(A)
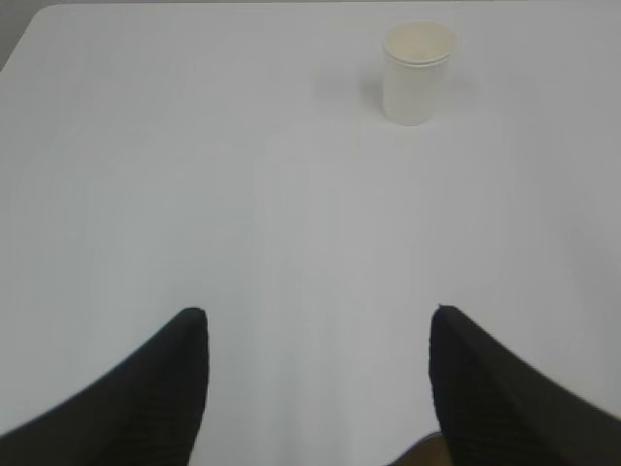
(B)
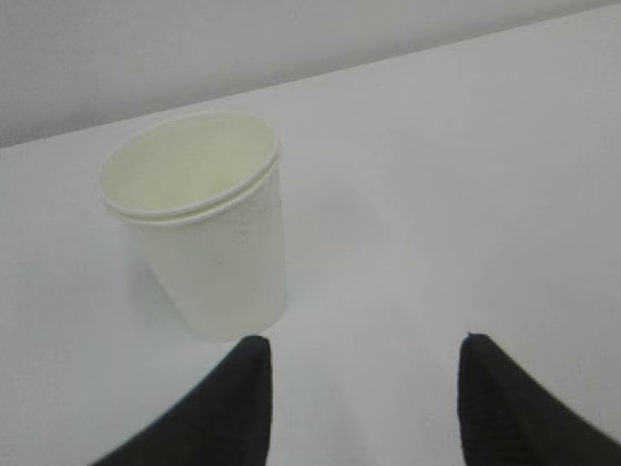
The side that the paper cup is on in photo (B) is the left.
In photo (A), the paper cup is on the right.
